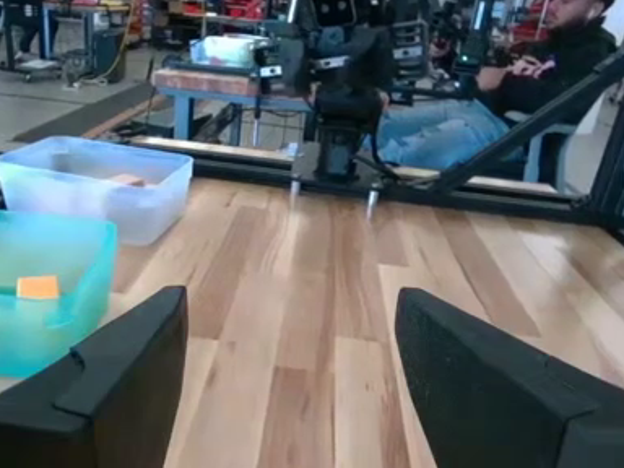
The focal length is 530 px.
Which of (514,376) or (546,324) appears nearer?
(514,376)

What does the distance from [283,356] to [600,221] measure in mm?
552

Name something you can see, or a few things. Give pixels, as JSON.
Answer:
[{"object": "person", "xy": [551, 38]}]

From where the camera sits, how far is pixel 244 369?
0.372 m

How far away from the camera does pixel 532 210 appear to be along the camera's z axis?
2.471 ft

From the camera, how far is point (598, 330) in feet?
1.619

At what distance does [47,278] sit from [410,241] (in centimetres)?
39.7

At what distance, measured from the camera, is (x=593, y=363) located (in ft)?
1.454

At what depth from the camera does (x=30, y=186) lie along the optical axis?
510 millimetres

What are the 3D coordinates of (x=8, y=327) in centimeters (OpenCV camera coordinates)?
(-18.6, 5.8, 30.5)

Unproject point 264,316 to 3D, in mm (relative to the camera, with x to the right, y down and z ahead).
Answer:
(-41, 68, 437)

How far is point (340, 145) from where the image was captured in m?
0.733

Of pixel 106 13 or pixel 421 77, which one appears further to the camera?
pixel 106 13

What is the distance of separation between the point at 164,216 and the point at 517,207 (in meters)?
0.483

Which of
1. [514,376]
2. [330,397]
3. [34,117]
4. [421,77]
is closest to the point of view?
[514,376]

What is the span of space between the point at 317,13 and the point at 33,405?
584 mm

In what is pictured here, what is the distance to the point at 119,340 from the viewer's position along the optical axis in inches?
2.98

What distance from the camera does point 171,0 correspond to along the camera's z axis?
13.835ft
